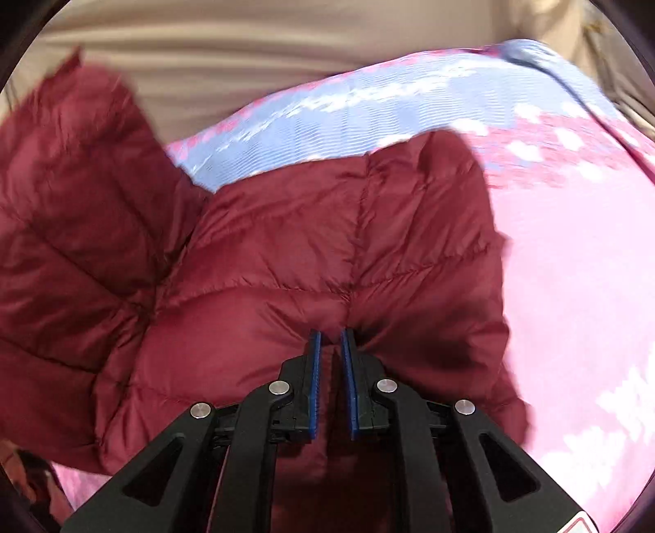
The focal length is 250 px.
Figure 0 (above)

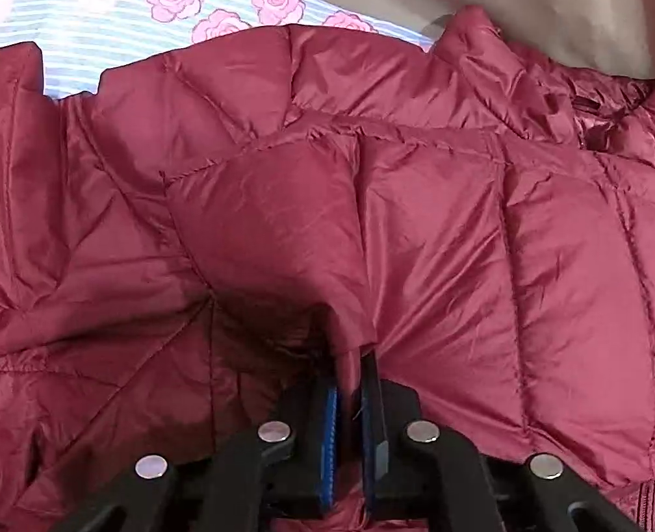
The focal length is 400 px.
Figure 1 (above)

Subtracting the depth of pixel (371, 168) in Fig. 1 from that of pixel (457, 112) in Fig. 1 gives 1.4 inches.
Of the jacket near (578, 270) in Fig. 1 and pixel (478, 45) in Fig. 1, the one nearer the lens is the jacket near (578, 270) in Fig. 1.
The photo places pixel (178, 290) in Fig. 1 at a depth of 6.2 inches.
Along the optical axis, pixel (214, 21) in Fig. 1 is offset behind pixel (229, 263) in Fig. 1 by 1.8 inches.
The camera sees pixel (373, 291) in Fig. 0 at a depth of 5.2 inches.
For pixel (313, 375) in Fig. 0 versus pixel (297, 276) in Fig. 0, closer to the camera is pixel (313, 375) in Fig. 0.
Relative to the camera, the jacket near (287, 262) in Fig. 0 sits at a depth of 5.9 inches.
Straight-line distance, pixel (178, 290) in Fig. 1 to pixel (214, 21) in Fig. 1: 5.6 inches.
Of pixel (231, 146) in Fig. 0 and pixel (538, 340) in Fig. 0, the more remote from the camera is pixel (231, 146) in Fig. 0.
